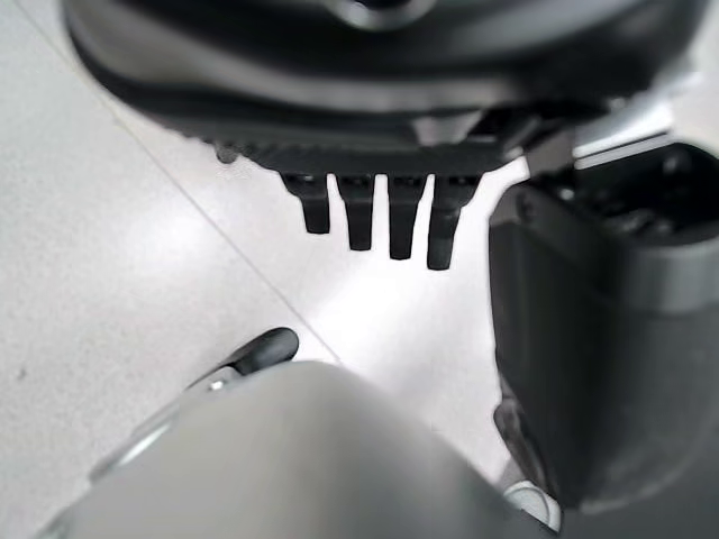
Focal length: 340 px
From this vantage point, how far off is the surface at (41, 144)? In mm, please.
Looks like 496 millimeters.

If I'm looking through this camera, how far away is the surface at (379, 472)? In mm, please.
158 millimeters, roughly.

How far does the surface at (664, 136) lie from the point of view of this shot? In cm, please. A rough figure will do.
5 centimeters from the camera.

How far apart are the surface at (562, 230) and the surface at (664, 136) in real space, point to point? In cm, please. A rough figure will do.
It comes to 2 centimeters.

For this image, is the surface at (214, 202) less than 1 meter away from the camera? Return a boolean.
True

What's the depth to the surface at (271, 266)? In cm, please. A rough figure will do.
Roughly 57 centimeters from the viewpoint.

